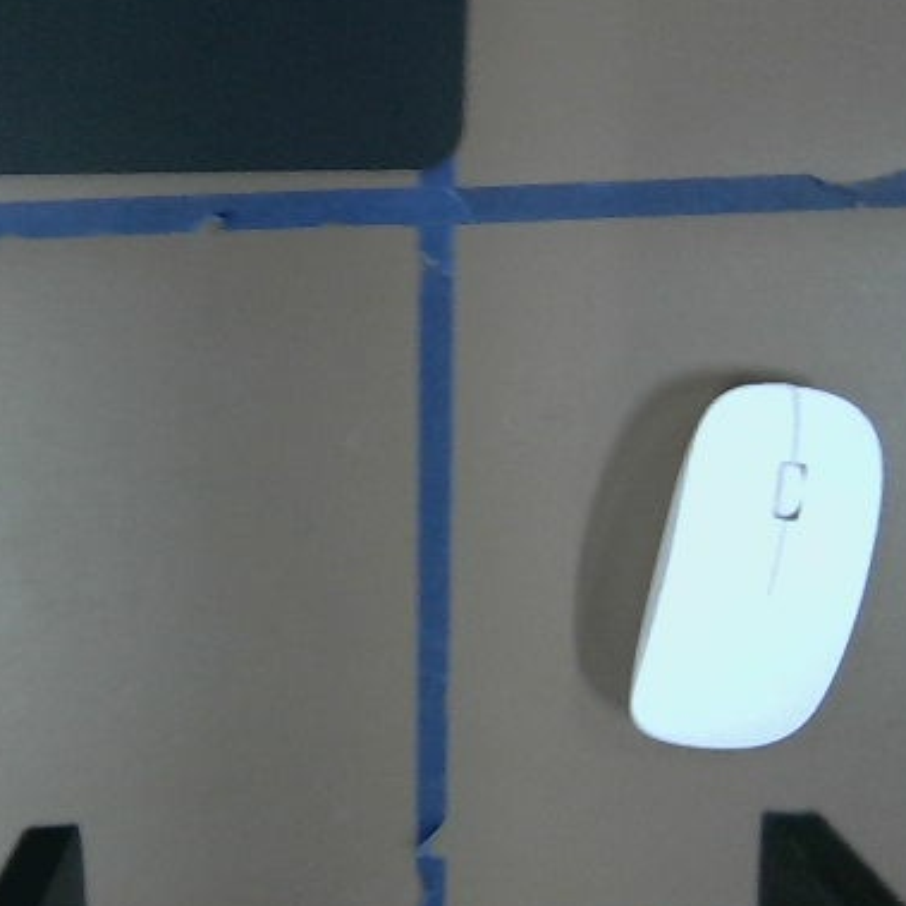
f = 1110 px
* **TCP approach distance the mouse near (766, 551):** 15.2 centimeters.
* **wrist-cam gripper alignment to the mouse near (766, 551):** Right by 10.9 centimeters / up by 1.4 centimeters.
